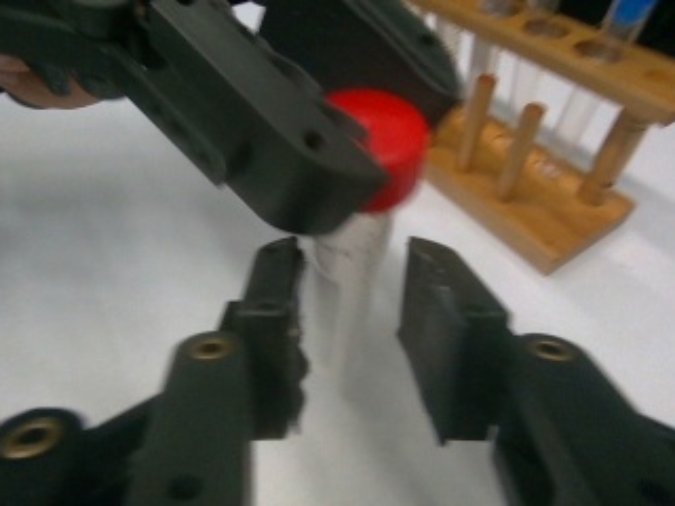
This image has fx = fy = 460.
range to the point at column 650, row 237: 261mm
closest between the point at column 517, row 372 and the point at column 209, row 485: the point at column 209, row 485
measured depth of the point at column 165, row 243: 251mm
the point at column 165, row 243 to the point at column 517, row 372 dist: 221mm
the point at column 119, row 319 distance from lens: 219mm
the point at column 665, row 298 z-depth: 235mm
